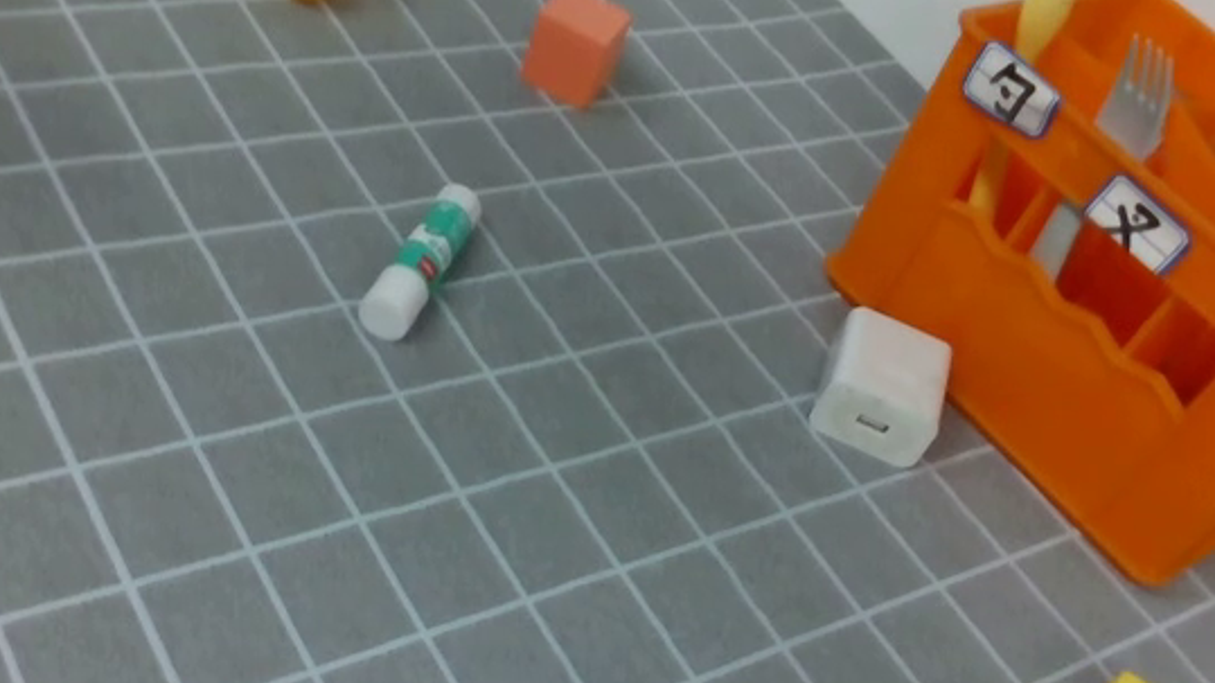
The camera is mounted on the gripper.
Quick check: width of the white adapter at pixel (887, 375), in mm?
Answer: 49
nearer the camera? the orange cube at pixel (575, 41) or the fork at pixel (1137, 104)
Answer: fork
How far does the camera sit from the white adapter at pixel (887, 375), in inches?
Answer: 21.5
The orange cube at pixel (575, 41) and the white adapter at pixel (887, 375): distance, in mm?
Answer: 217
